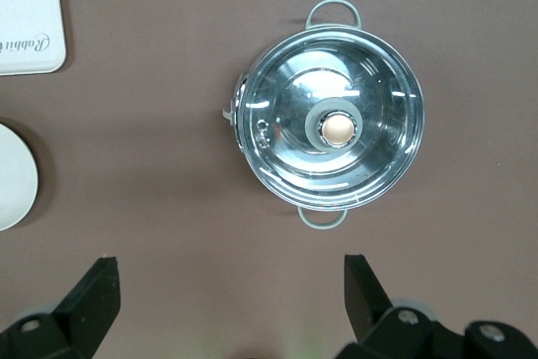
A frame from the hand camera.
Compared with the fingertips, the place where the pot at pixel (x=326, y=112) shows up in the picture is higher.
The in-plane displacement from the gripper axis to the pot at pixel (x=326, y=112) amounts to 9.7 cm right and 3.8 cm up.
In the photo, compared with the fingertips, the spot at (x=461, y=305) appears lower.
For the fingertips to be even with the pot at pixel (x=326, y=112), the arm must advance 30.1 cm.
